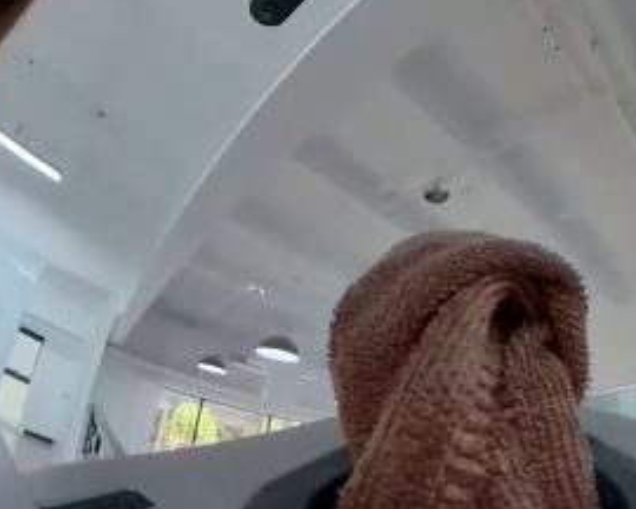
I want to know how far pixel 634,382 is from the camera.
Answer: around 4.20 meters
How far off is pixel 319,156 from whoever took this picture?
Answer: around 3.86 meters
In this picture, how far from the camera is pixel 312,335?
Answer: around 8.42 meters
Estimate the camera's range to pixel 467,147.
Answer: around 3.02 meters
distance camera pixel 509,12
Answer: around 1.80 meters
What's the depth to pixel 356,269?
Answer: around 5.70 meters
Pixel 509,12 is how far from pixel 312,335?
Answer: around 7.57 meters
